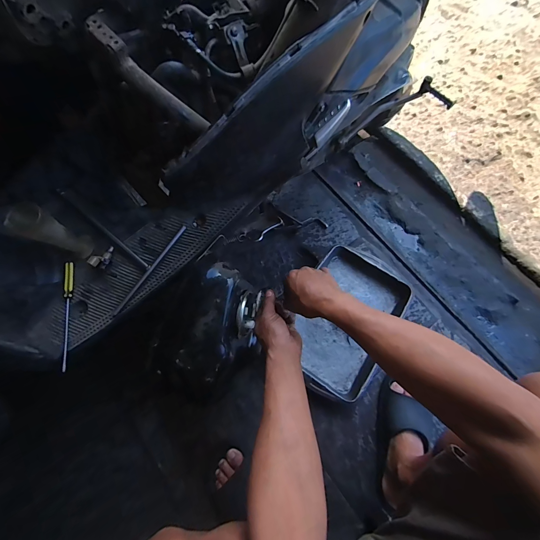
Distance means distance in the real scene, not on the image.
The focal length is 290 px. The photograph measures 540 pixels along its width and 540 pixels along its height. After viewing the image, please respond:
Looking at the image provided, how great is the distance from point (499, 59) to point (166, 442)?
1.714 m

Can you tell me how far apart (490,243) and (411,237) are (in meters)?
0.250

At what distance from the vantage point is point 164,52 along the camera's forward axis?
52.1 cm

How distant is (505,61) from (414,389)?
4.670ft

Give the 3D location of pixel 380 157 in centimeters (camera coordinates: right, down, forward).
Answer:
(37.6, -38.2, 99.4)

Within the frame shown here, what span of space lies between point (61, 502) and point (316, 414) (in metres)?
0.559

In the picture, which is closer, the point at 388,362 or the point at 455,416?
the point at 455,416

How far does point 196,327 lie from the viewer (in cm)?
49.7

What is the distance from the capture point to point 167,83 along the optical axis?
0.414 meters

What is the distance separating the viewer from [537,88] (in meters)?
1.089

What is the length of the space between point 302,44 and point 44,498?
2.978 ft

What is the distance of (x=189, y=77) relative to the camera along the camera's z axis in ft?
1.387

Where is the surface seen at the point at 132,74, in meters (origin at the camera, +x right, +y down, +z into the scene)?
(-0.174, -0.246, 0.369)

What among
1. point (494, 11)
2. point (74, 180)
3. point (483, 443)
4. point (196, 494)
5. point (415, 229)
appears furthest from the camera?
point (494, 11)

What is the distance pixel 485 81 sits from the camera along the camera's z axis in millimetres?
1109

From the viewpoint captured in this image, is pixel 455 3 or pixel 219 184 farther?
pixel 455 3

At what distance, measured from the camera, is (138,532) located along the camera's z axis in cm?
61.3

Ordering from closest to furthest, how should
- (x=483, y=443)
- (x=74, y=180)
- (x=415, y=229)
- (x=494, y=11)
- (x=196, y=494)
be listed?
(x=483, y=443) < (x=74, y=180) < (x=196, y=494) < (x=415, y=229) < (x=494, y=11)

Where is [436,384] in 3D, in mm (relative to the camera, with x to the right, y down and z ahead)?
(184, 126, 322)

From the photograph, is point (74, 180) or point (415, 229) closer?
point (74, 180)

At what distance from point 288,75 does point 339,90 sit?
158mm

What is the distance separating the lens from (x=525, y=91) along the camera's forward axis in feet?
3.532

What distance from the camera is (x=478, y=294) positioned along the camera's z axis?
0.822m
